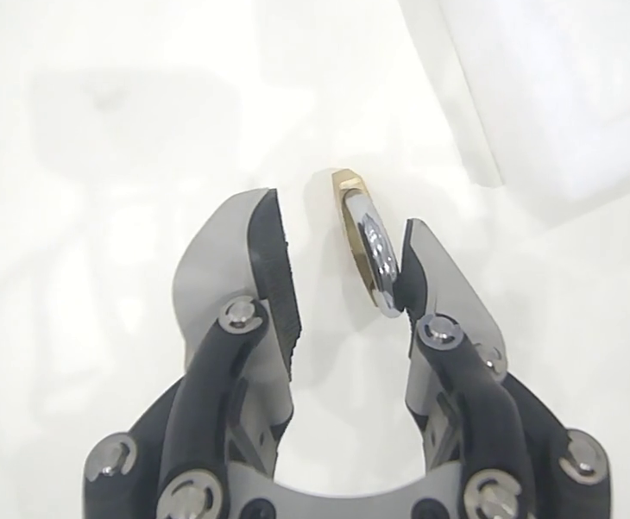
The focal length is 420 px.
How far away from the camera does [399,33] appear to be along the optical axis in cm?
14.3

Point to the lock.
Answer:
(362, 242)

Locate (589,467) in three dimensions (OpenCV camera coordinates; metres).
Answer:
(0.046, 0.035, 0.067)

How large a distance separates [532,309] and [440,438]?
0.408 feet

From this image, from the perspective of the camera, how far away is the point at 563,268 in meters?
0.17

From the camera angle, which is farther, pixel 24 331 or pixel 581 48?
pixel 24 331

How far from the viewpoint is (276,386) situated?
0.09 m

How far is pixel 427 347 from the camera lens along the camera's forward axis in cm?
8.5

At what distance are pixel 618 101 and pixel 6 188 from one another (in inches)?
8.50

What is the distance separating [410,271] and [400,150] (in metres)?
0.06

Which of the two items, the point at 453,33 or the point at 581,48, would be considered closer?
the point at 581,48

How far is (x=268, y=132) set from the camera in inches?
5.98

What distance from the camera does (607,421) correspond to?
0.20 metres

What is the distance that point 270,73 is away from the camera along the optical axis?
0.15 meters

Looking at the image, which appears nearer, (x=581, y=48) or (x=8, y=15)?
(x=581, y=48)

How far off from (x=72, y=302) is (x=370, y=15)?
0.522 ft

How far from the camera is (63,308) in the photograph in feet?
0.55

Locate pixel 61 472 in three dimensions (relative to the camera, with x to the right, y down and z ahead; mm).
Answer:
(-113, 95, 191)
